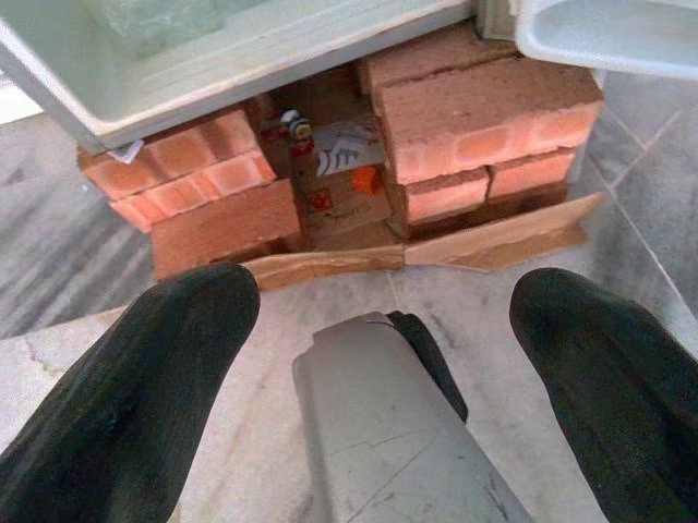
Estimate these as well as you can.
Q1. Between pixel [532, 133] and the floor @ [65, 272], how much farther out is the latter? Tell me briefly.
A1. It's 0.247 meters farther away.

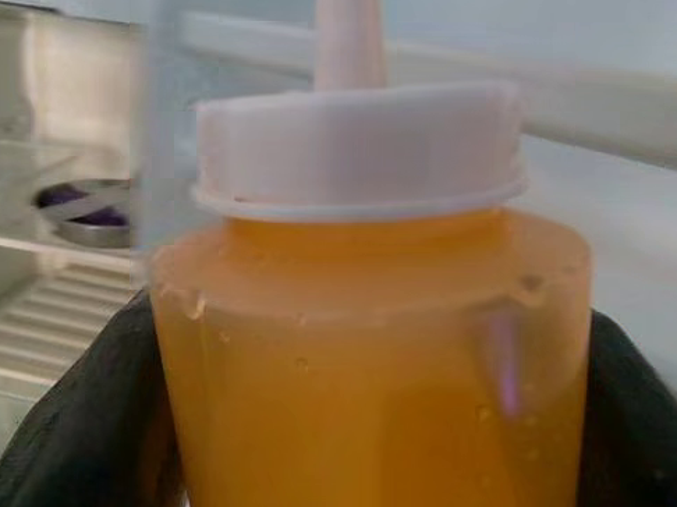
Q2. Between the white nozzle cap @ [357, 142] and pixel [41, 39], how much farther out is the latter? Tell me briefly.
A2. It's 0.598 meters farther away.

